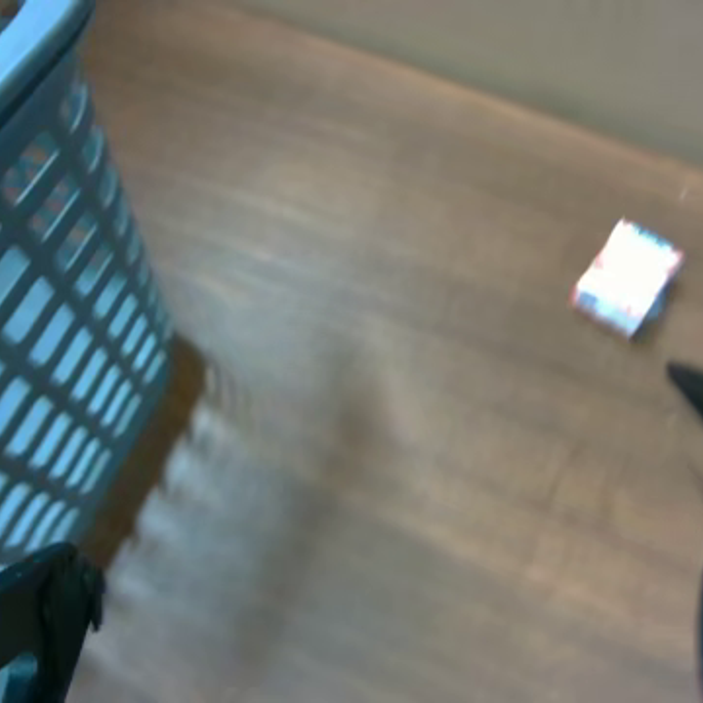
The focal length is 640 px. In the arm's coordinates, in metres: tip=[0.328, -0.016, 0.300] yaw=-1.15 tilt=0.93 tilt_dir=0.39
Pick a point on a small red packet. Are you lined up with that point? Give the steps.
Small red packet: at (623, 284)
Spot straight below the gripper: (382, 648)
Gap right in the image ≈ 0.165 m
Gap up in the image ≈ 0.236 m
Image right, in the arm's axes = (cos(yaw), sin(yaw)) = (cos(-1.15), sin(-1.15)) = (0.408, -0.913)
Image up, in the arm's axes = (-sin(yaw), cos(yaw)) = (0.913, 0.408)
Move = gap right · image right + gap up · image up = 0.165 · (0.408, -0.913) + 0.236 · (0.913, 0.408) = (0.283, -0.054) m
Goal = tip + move = (0.328, -0.016) + (0.283, -0.054) = (0.611, -0.070) m
Length of the move = √(0.283² + (-0.054)²) = 0.288 m
Lined up (within 0.02 m)? 0.288 ≥ 0.02, so no
